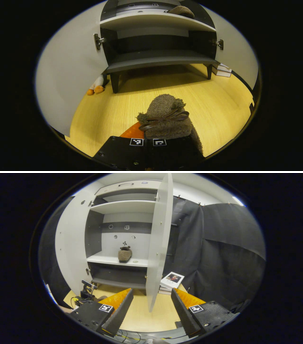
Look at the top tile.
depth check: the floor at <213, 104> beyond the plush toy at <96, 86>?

Nope

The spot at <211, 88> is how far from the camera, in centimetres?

The camera is 24.9 cm from the spot at <211, 88>.

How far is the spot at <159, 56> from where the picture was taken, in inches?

Looks like 9.8 in.

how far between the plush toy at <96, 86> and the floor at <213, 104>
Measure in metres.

Estimated: 0.475 m.

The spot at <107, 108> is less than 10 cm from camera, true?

Nope

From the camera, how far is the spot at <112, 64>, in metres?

The camera is 0.221 m from the spot at <112, 64>.

